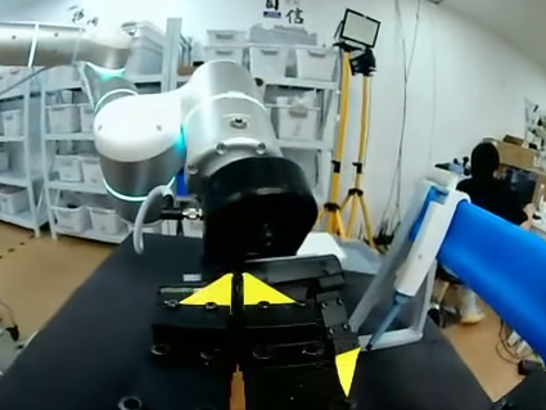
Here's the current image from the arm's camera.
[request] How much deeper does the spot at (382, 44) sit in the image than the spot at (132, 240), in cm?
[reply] 144 cm
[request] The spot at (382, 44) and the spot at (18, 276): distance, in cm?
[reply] 365 cm
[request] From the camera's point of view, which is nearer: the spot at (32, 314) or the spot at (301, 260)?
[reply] the spot at (301, 260)
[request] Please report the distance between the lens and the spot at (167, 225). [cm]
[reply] 191 cm
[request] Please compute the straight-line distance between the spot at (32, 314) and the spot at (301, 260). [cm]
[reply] 177 cm
